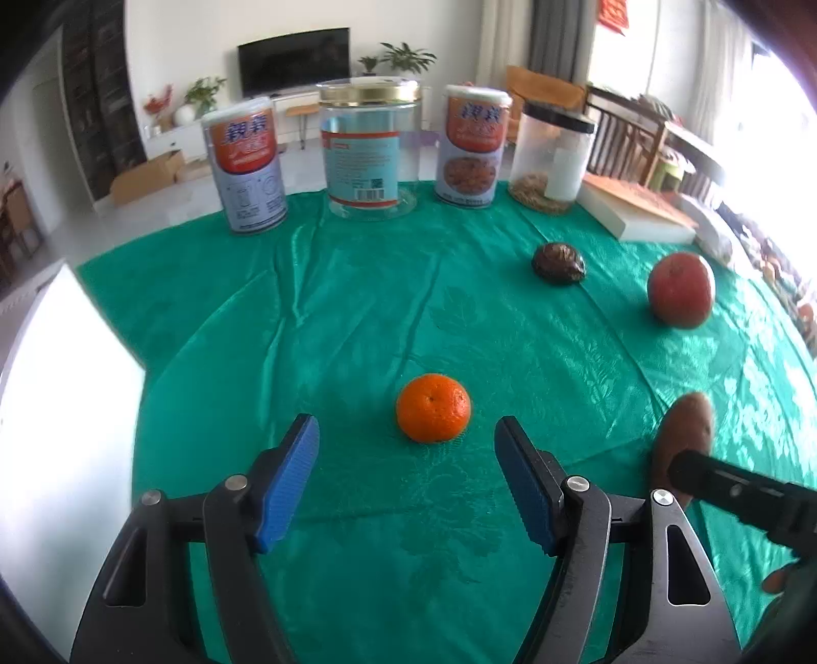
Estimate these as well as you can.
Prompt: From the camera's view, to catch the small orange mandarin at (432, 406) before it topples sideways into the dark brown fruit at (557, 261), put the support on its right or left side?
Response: right

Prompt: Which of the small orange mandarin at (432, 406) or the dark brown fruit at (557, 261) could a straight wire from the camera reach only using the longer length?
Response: the dark brown fruit

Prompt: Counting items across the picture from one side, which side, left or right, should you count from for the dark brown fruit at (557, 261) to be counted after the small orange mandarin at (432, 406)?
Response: left

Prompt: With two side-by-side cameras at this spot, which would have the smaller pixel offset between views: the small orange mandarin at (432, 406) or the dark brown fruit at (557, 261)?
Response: the dark brown fruit

